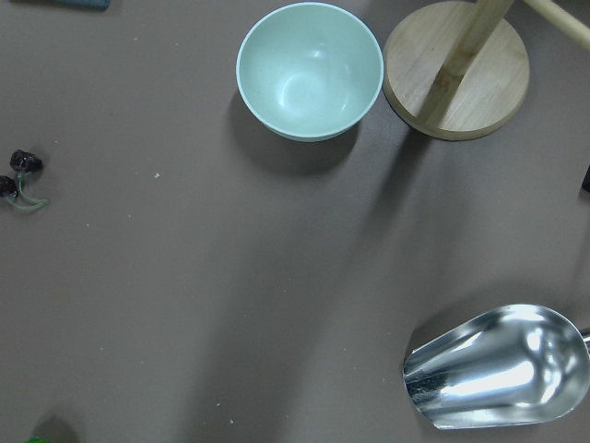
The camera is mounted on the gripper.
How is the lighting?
The scene is rather dim, with soft shadows on the surface and bright reflections on the shiny metal.
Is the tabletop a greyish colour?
Yes, it's greyish
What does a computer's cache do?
It keeps frequently used data close at hand so it can be accessed faster.
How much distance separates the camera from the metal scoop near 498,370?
14.8 inches.
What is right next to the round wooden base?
A pale green bowl
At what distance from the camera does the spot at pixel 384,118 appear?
17.3 inches.
